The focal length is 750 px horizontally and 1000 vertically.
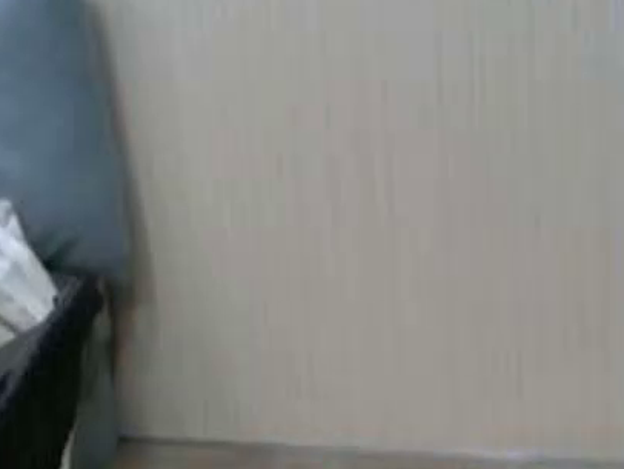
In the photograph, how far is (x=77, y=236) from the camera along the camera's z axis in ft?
4.112

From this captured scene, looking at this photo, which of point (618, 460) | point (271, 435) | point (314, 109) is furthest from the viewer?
point (271, 435)

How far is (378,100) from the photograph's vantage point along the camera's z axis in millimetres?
1164

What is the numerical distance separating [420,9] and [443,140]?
146 mm

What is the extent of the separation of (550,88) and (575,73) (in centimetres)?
3.6

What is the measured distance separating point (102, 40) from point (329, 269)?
0.490 m

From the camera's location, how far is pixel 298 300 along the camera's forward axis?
1253 millimetres

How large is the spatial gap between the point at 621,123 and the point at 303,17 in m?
0.488

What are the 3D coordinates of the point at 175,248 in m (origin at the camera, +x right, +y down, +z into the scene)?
(-0.234, 0.020, 1.327)

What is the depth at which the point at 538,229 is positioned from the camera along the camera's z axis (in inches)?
43.14

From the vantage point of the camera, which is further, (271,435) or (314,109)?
(271,435)

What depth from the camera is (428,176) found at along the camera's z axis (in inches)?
45.19

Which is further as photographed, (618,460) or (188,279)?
(188,279)

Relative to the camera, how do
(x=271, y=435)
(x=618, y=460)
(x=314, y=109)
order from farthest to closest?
(x=271, y=435), (x=314, y=109), (x=618, y=460)

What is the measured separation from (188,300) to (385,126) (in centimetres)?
42.4

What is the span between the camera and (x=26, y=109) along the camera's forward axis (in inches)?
49.06

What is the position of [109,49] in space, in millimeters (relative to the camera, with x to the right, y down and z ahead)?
(-339, -231, 1325)

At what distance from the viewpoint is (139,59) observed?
130.7cm

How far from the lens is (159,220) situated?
1331mm

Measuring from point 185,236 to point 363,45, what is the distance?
39.8 cm

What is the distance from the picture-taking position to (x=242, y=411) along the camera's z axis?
4.327ft

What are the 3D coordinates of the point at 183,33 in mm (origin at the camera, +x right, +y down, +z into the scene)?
(-206, -243, 1270)
